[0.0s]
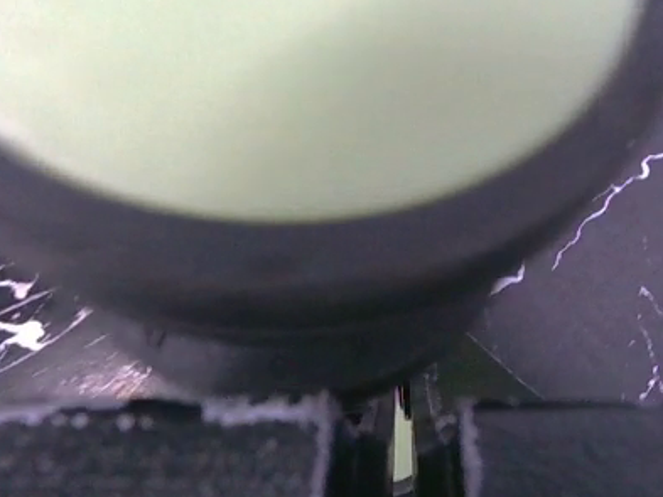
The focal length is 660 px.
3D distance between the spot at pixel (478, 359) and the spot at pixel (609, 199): 0.204 m
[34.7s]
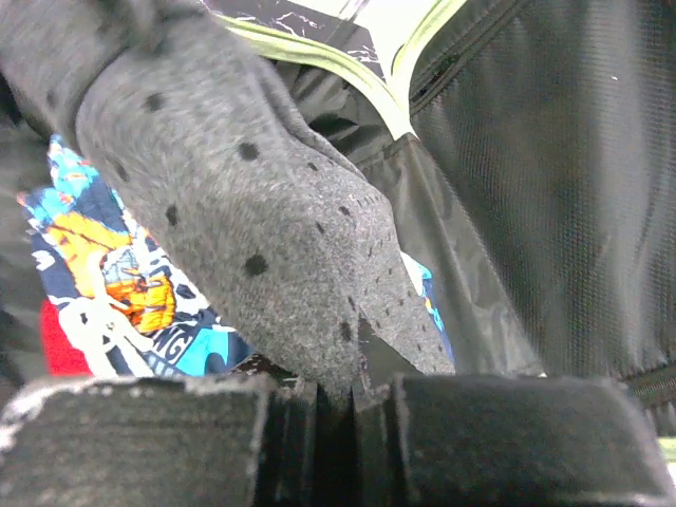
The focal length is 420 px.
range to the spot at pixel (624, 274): 0.302 m
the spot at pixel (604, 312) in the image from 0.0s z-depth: 0.250 m
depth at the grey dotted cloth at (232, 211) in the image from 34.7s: 0.078 m
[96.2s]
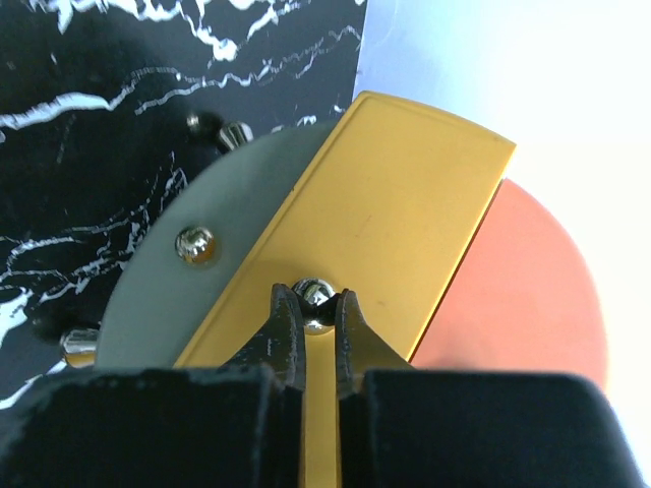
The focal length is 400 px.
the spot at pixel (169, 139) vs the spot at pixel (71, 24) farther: the spot at pixel (169, 139)
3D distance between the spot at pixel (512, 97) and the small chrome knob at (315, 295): 0.291 m
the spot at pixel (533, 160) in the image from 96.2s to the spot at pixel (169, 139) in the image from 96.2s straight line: 0.304 m
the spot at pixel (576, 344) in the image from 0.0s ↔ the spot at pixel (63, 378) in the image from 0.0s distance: 0.189 m
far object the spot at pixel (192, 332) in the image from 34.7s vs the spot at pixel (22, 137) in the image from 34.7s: the spot at pixel (22, 137) in the image from 34.7s
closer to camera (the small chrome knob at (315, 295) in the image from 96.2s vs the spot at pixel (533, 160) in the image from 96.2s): the small chrome knob at (315, 295) in the image from 96.2s
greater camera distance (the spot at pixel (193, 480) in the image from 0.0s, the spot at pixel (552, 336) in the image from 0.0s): the spot at pixel (552, 336) in the image from 0.0s
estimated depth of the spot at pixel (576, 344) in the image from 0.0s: 0.245 m
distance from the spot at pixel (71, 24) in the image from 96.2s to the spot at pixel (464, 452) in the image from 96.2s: 0.205 m
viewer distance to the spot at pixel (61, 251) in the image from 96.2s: 0.202 m
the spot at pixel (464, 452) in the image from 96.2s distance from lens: 0.030 m
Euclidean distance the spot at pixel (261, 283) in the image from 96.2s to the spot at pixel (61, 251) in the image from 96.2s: 0.116 m
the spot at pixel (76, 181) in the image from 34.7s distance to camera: 0.231 m
